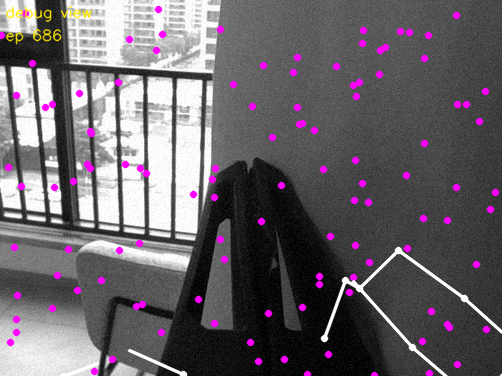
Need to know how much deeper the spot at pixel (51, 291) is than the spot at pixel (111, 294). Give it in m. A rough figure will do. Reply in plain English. 1.0m.
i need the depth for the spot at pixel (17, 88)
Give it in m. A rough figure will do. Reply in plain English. I'd estimate 2.0m.
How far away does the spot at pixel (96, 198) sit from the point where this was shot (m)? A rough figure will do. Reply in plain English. The camera is 2.2m from the spot at pixel (96, 198).
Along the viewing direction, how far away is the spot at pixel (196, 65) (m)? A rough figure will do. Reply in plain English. 2.0m.
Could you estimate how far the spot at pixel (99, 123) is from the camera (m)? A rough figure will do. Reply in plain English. 2.1m.
